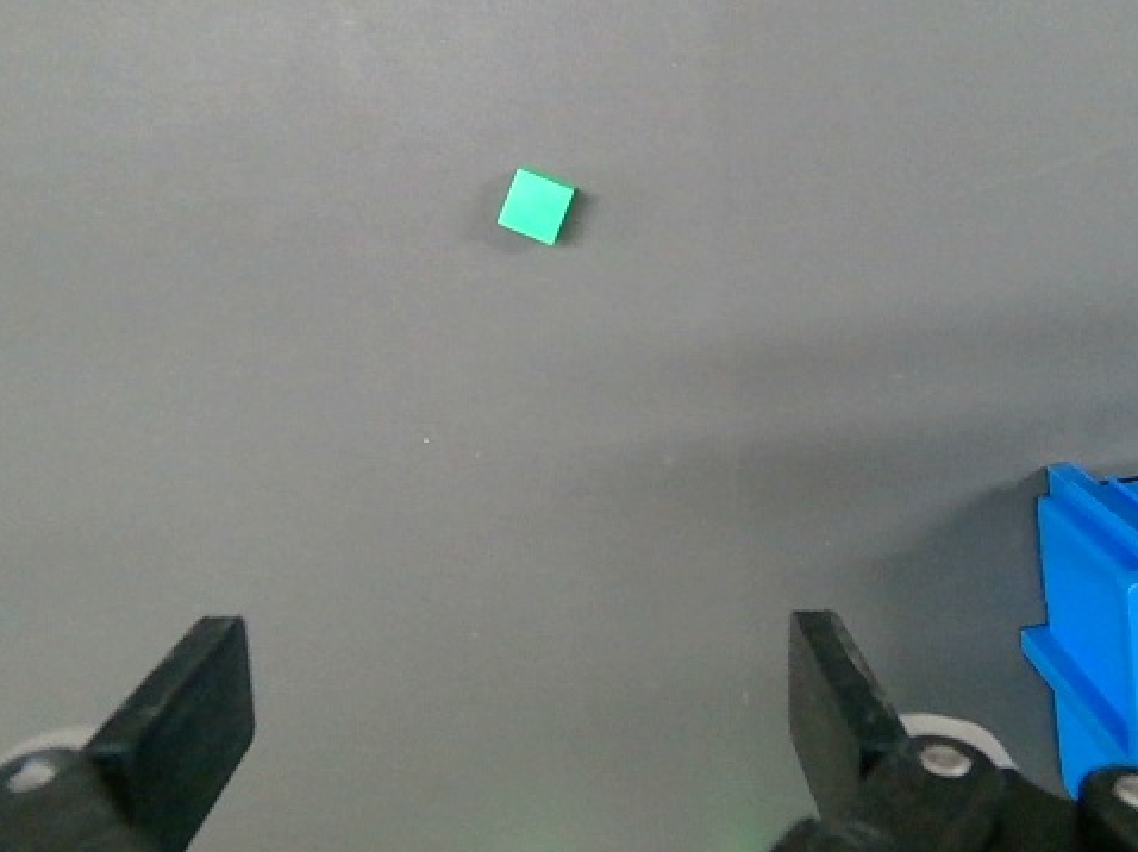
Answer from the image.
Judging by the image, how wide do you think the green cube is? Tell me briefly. 4 cm, roughly.
